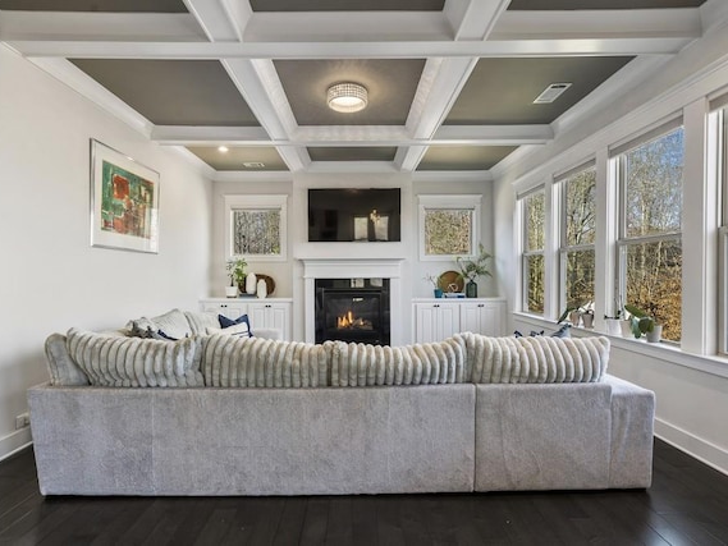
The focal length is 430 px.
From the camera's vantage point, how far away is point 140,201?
4.29 metres

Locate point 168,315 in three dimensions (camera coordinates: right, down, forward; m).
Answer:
(-1.84, 0.40, 4.07)

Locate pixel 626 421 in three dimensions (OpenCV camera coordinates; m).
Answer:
(1.36, 0.77, 2.27)

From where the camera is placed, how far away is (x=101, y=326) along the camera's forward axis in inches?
145

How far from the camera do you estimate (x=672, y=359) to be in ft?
9.68

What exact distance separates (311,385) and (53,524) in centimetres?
133

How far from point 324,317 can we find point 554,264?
3.04 m

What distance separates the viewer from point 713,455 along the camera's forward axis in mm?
2610

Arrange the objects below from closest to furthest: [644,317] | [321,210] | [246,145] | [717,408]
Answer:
1. [717,408]
2. [644,317]
3. [246,145]
4. [321,210]

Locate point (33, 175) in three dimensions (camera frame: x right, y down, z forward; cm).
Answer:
(-227, -67, 296)

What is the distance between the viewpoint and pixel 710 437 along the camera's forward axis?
104 inches

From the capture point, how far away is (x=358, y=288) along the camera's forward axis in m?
6.09

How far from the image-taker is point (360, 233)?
20.0 feet

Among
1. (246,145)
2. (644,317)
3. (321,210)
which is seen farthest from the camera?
(321,210)

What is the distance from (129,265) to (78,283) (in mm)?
783

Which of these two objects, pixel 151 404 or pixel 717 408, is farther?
pixel 717 408

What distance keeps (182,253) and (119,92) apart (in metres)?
2.21

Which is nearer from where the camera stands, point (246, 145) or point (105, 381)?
point (105, 381)

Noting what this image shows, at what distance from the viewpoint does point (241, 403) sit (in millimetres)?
2187

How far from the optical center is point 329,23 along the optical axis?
2621 mm

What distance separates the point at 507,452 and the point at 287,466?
3.70 ft

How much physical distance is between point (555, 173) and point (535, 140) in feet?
1.43

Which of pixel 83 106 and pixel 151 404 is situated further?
pixel 83 106
